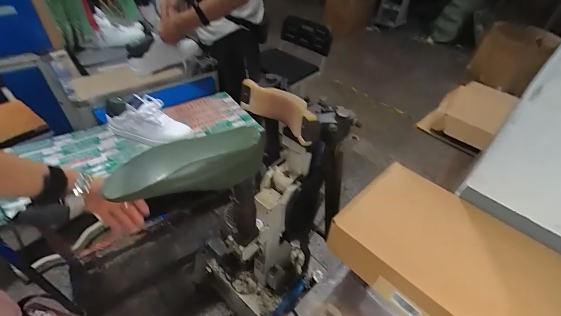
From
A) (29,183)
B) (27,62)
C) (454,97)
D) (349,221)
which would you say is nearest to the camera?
(29,183)

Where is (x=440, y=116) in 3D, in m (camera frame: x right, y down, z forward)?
(0.696, -0.179, 1.210)

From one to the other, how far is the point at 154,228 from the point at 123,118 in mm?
758

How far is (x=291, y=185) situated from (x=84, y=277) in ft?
3.961

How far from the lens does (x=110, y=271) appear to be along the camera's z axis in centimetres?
134.9

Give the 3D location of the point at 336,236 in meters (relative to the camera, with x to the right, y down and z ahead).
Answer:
(0.108, 0.152, 0.540)

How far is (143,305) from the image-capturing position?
1.323 meters

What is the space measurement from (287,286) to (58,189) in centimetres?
87.6

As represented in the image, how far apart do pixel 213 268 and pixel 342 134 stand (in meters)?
0.881

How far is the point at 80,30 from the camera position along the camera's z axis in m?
1.251

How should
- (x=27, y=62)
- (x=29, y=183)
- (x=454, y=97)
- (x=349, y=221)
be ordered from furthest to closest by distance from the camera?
(x=454, y=97)
(x=27, y=62)
(x=349, y=221)
(x=29, y=183)

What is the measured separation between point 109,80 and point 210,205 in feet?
2.586

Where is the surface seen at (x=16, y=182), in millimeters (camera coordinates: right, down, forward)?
(-401, 37, 423)

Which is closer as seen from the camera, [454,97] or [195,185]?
[195,185]

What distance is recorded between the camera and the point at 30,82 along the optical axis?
1.204m

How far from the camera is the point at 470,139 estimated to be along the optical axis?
4.634 ft

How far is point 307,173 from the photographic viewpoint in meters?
0.792

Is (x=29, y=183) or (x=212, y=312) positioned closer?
(x=29, y=183)

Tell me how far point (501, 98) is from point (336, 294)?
4.929 ft

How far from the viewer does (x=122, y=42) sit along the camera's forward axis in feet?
4.351

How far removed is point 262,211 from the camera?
767mm

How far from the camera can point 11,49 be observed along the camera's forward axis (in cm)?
117.8

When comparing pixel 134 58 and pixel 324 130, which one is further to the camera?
pixel 134 58
